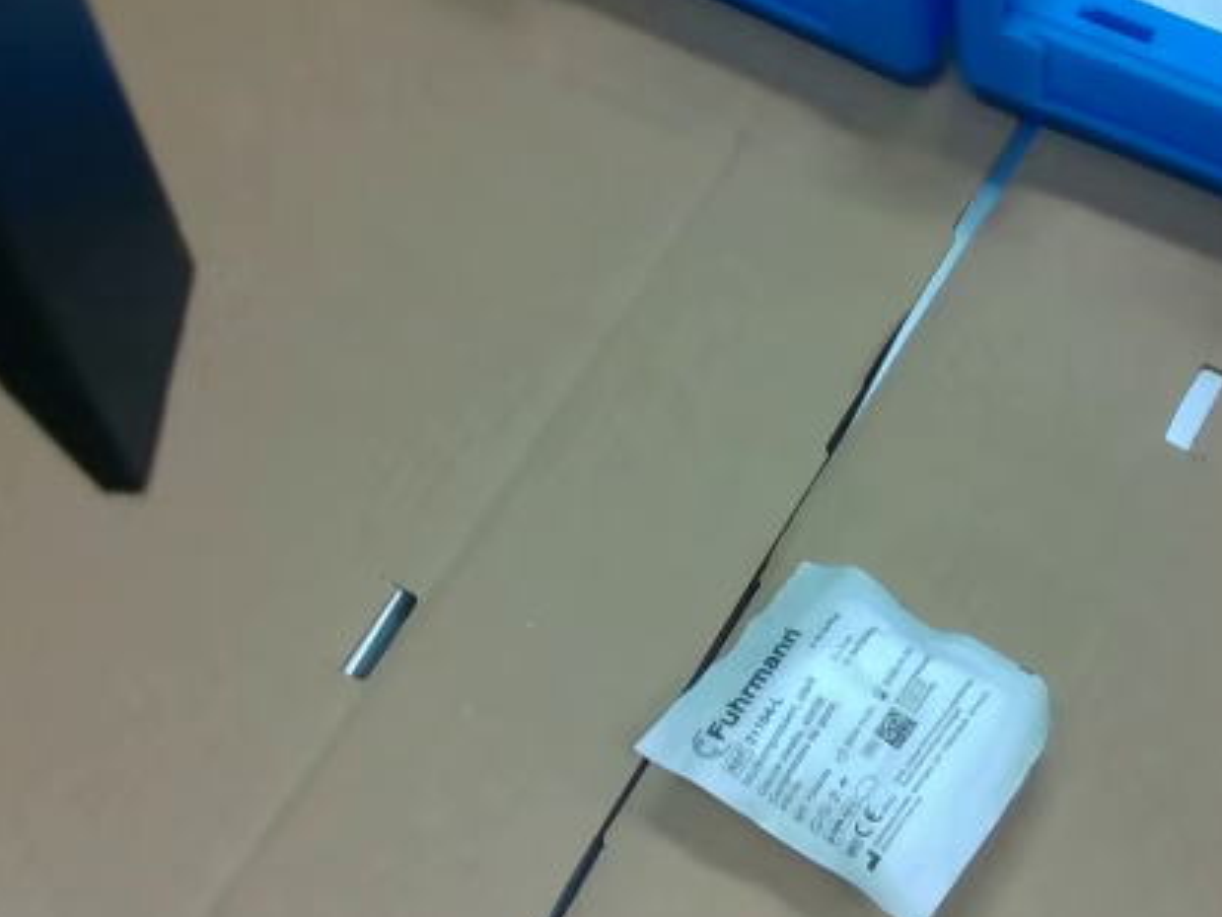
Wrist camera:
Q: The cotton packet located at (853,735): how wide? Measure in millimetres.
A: about 80 millimetres
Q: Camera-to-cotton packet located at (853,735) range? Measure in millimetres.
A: about 443 millimetres
